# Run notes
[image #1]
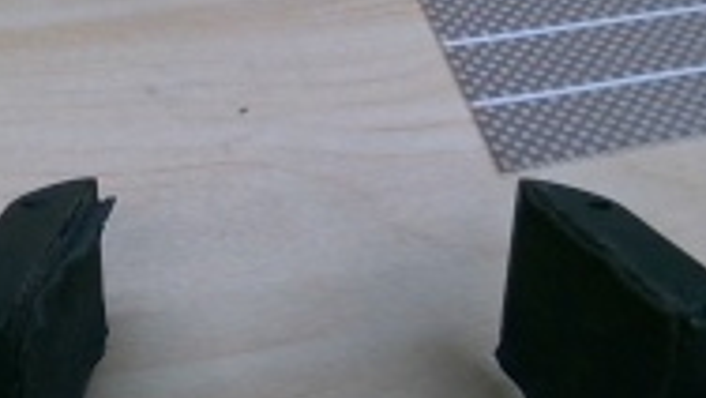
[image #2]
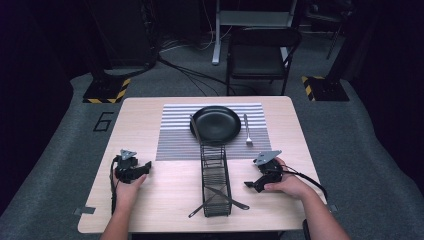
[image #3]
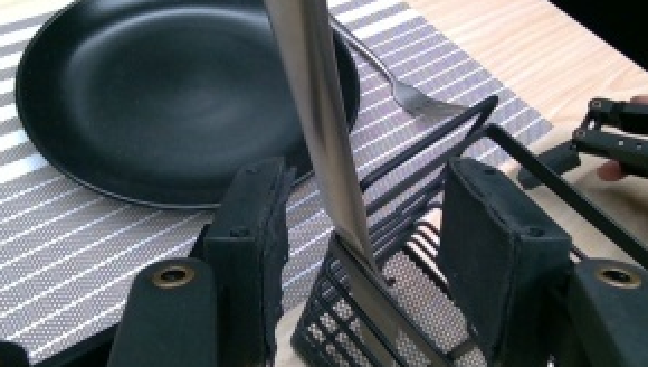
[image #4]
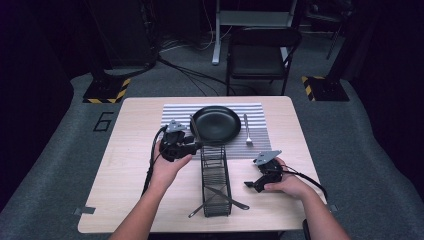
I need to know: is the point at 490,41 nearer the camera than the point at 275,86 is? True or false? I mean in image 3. false
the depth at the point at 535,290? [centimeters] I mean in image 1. ~9.1 cm
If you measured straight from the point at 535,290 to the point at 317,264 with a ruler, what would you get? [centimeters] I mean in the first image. ~3.5 cm
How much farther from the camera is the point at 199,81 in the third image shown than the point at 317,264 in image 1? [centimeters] 21.4 cm
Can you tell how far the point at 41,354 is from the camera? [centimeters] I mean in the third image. ~22.7 cm
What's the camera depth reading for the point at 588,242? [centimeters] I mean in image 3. ~31.4 cm
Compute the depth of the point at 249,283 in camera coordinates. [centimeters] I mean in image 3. ~7.8 cm
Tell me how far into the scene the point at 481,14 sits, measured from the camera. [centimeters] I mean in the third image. ~44.1 cm
